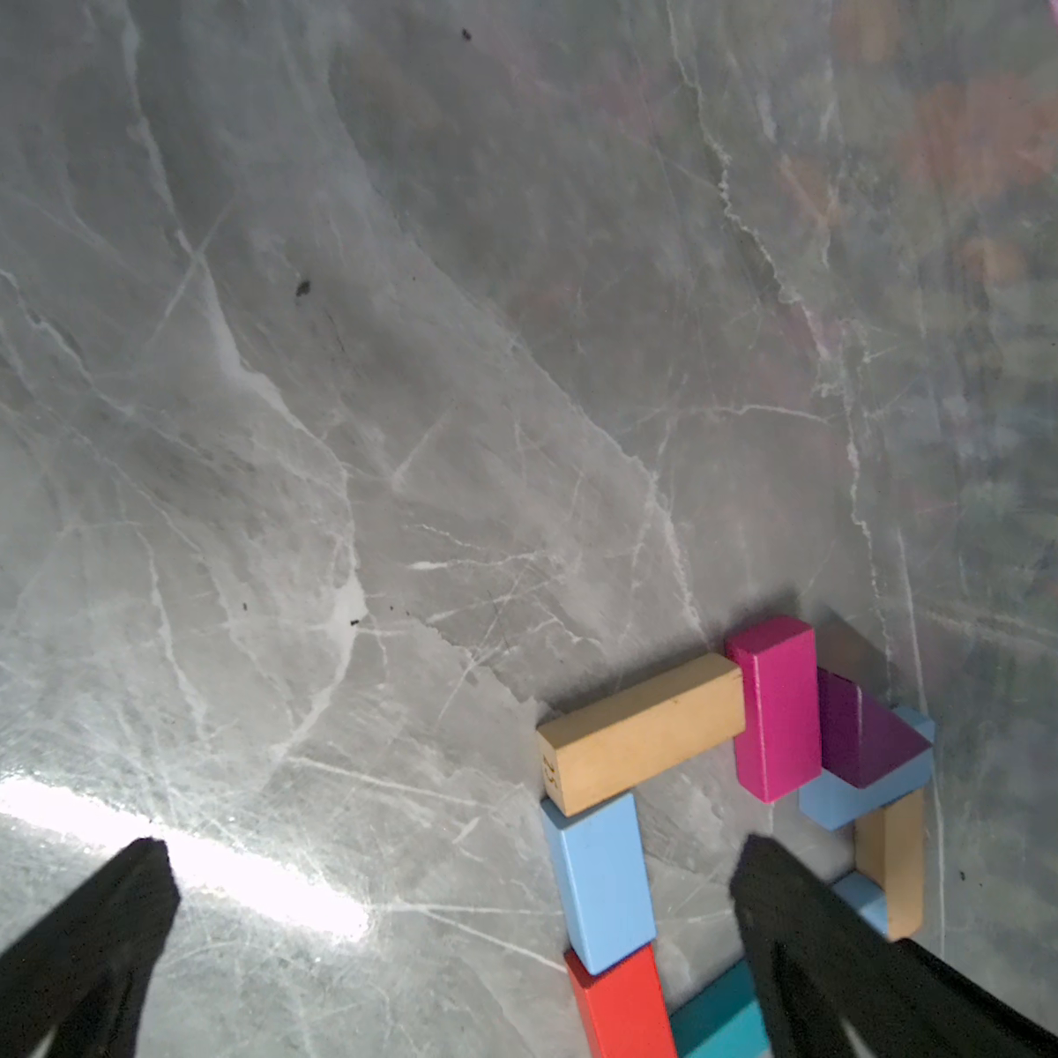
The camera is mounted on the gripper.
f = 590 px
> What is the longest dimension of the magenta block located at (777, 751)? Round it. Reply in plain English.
Based on the photo, the length of the magenta block located at (777, 751) is estimated at 0.06 meters.
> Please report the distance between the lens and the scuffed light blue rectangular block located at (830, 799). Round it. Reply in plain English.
The camera sees the scuffed light blue rectangular block located at (830, 799) at a depth of 0.24 meters.
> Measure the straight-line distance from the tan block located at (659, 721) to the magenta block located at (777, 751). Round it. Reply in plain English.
The tan block located at (659, 721) and the magenta block located at (777, 751) are 0.06 meters apart.
